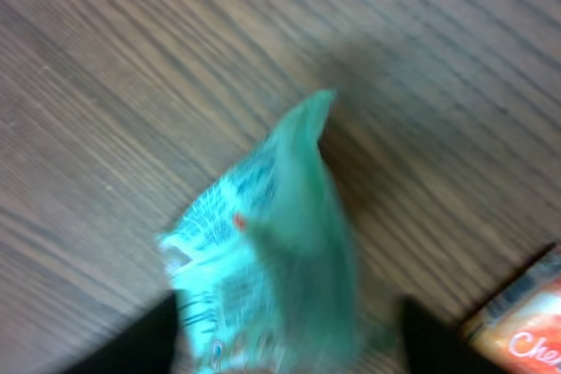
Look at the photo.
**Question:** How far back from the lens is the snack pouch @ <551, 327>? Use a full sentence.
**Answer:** The range from the camera to the snack pouch @ <551, 327> is 6.2 inches.

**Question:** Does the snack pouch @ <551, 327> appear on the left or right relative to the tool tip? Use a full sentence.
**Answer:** The snack pouch @ <551, 327> lies to the gripper's right.

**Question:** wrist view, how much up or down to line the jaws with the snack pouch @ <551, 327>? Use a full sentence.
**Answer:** To bring the jaws onto the snack pouch @ <551, 327> vertically in the wrist view, the gripper should travel 2.2 inches down.

